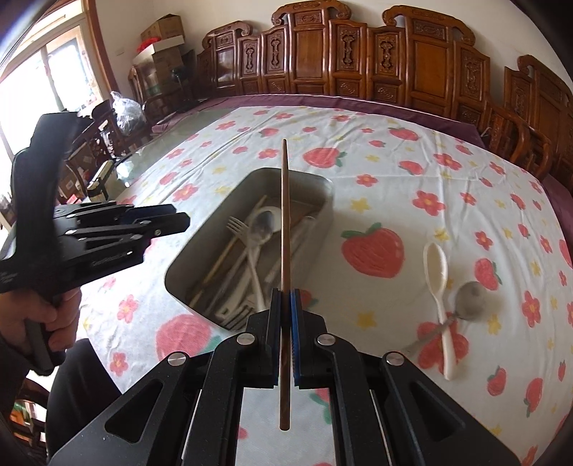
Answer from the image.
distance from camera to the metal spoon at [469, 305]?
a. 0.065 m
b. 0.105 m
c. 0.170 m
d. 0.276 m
c
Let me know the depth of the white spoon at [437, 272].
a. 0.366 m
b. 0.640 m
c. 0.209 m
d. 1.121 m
c
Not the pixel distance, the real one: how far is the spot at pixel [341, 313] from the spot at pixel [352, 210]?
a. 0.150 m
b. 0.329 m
a
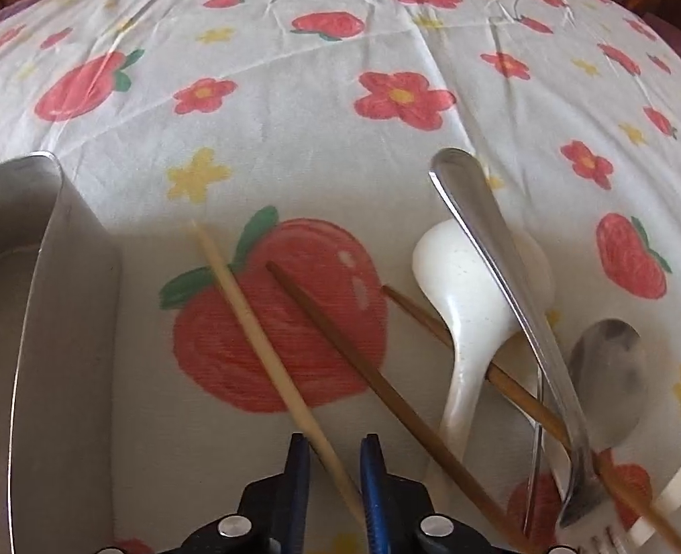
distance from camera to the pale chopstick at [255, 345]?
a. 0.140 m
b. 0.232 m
a
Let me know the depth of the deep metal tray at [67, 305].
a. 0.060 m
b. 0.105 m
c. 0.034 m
b
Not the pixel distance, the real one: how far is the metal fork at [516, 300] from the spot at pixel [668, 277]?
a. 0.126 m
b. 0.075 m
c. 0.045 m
a
